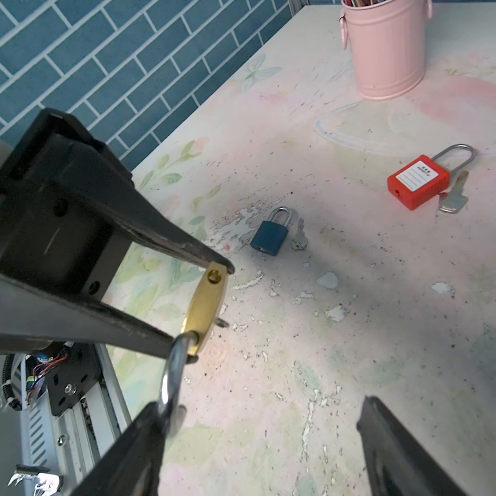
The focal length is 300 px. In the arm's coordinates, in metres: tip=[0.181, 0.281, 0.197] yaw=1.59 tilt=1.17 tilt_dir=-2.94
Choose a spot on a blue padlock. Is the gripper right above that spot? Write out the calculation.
Blue padlock: pixel (272, 232)
Spot straight below the gripper: (352, 459)
Gap right in the image ≈ -0.049 m
Gap up in the image ≈ 0.214 m
Image right, in the arm's axes = (cos(yaw), sin(yaw)) = (cos(1.59), sin(1.59)) = (-0.019, 1.000)
Image up, in the arm's axes = (-sin(yaw), cos(yaw)) = (-1.000, -0.019)
Move = gap right × image right + gap up × image up = -0.049 × (-0.019, 1.000) + 0.214 × (-1.000, -0.019) = (-0.213, -0.053) m
Target = tip + move = (0.181, 0.281) + (-0.213, -0.053) = (-0.032, 0.228) m
Distance to move = √((-0.213)² + (-0.053)²) = 0.219 m
Lined up (within 0.02 m)? 0.219 ≥ 0.02, so no
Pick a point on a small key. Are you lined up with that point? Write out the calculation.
Small key: pixel (299, 243)
Spot straight below the gripper: (352, 459)
Gap right in the image ≈ -0.019 m
Gap up in the image ≈ 0.196 m
Image right, in the arm's axes = (cos(yaw), sin(yaw)) = (cos(1.59), sin(1.59)) = (-0.019, 1.000)
Image up, in the arm's axes = (-sin(yaw), cos(yaw)) = (-1.000, -0.019)
Move = gap right × image right + gap up × image up = -0.019 × (-0.019, 1.000) + 0.196 × (-1.000, -0.019) = (-0.196, -0.023) m
Target = tip + move = (0.181, 0.281) + (-0.196, -0.023) = (-0.015, 0.258) m
Distance to move = √((-0.196)² + (-0.023)²) = 0.197 m
Lined up (within 0.02 m)? 0.197 ≥ 0.02, so no
